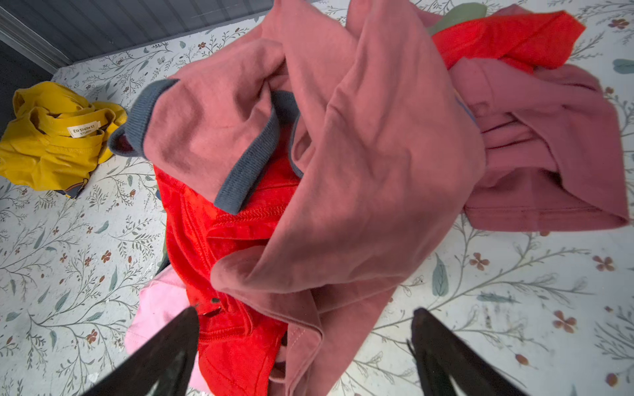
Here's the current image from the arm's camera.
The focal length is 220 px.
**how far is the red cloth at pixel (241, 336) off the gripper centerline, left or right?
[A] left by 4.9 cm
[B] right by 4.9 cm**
[A] left by 4.9 cm

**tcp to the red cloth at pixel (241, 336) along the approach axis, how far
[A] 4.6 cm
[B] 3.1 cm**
[A] 4.6 cm

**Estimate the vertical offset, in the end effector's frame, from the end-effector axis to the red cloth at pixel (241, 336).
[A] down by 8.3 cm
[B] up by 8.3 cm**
[A] down by 8.3 cm

